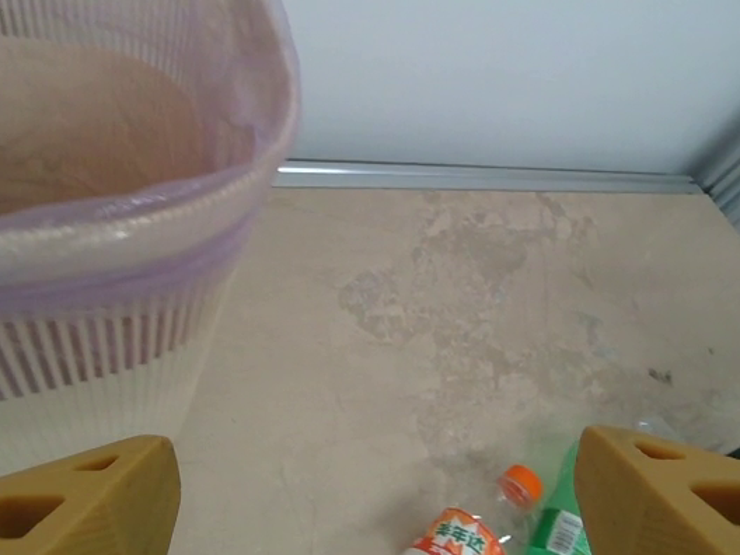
(1) How far must the end effector travel sideways and vertically to aim directly at the orange-labelled bottle at (464, 552)?
Solution: About 61 millimetres to the right and 258 millimetres down.
(2) The green bottle at (555, 541): nearer than 500 millimetres to the end effector's fingertips? Return a boolean.
Solution: true
(3) Tell me the along-axis distance from the gripper's tips to the bin at (93, 230).
Solution: 50 millimetres or so.
